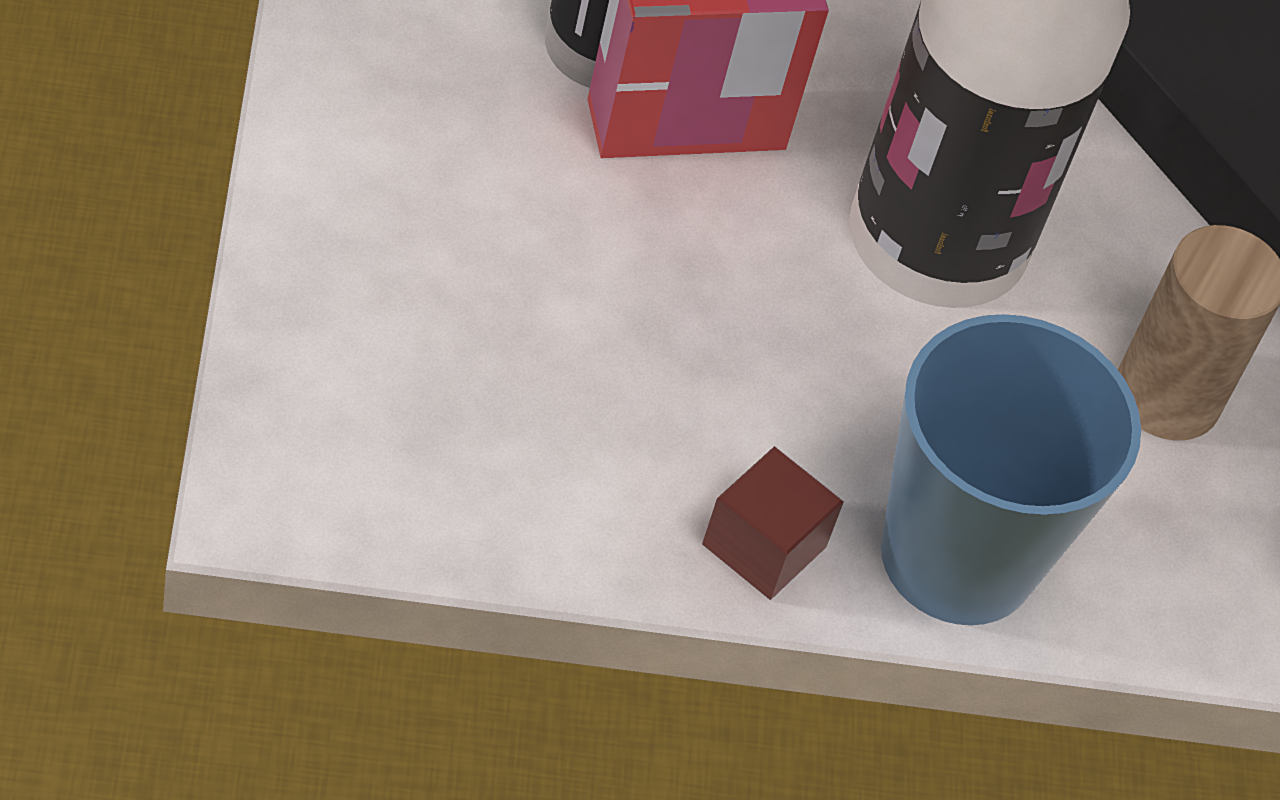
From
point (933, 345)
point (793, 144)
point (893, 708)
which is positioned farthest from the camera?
point (893, 708)

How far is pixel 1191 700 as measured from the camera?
1065mm

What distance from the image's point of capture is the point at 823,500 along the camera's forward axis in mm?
1049

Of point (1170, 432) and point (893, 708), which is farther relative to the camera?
point (893, 708)

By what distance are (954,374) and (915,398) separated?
0.078ft

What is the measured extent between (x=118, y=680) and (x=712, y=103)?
0.75 m

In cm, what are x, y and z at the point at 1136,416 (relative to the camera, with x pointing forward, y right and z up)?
(101.8, 15.7, -0.5)

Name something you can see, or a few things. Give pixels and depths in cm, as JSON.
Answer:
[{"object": "cylinder", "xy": [1201, 330], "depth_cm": 107.3}, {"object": "cube", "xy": [772, 522], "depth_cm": 104.1}]

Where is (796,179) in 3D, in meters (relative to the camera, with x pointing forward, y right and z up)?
(1.165, 0.057, 0.080)

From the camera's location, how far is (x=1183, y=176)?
1184 millimetres

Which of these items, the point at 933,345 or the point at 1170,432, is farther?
the point at 1170,432

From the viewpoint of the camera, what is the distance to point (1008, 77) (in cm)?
104.2

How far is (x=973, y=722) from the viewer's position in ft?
6.04

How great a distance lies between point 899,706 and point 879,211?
0.76m

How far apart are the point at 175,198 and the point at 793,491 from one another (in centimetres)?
98.6

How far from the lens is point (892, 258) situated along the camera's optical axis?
3.715 ft

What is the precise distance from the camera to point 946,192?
1093mm

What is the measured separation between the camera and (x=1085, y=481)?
104.5cm
